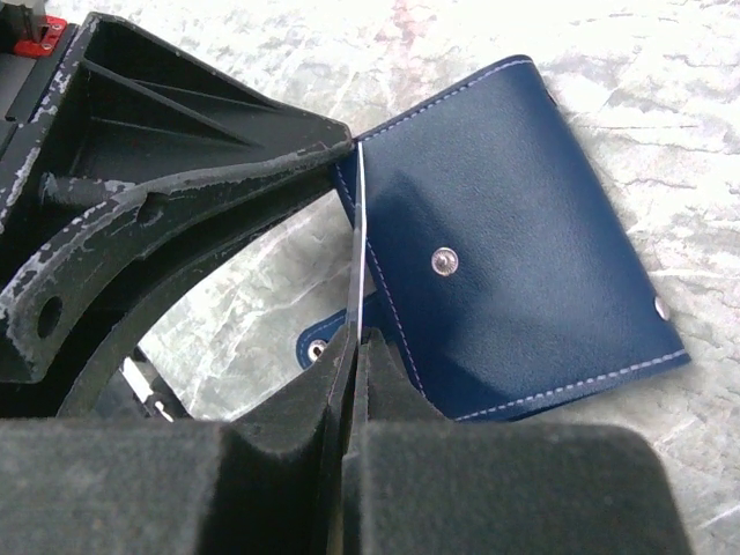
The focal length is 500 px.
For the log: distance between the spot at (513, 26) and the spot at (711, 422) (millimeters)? They're about 142 millimeters apart.
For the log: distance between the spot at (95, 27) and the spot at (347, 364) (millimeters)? They're about 111 millimeters apart.
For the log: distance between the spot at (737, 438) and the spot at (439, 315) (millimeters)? They're about 88 millimeters apart.
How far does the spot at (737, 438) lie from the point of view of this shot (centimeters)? 13.3 centimeters, roughly.
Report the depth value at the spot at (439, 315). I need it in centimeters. Approximately 16.1 centimeters.
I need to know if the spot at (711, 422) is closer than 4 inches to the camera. no
